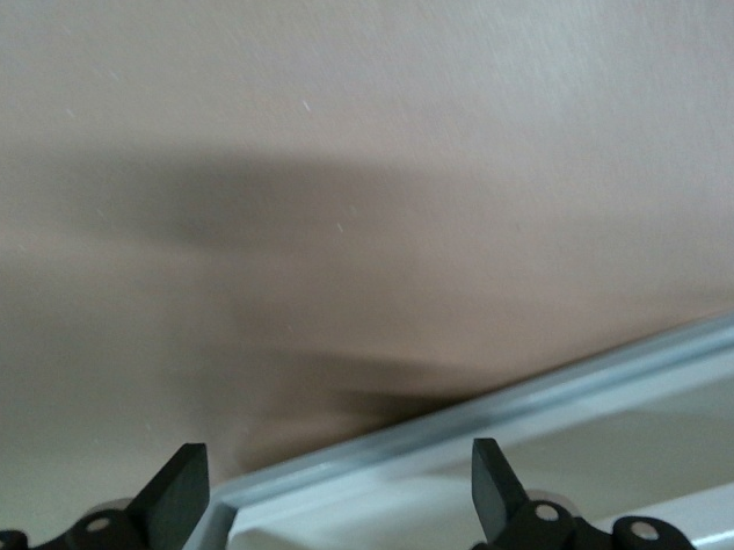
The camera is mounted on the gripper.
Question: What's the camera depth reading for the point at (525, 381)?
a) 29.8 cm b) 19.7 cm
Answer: b)

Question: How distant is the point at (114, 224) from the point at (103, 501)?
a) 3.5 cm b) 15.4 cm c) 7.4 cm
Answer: b)

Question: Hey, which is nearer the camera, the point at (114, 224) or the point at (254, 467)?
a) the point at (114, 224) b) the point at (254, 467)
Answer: a)

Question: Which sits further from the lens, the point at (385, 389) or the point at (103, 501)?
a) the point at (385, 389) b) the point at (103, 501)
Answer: b)

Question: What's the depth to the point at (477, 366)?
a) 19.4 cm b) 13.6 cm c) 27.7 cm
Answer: a)

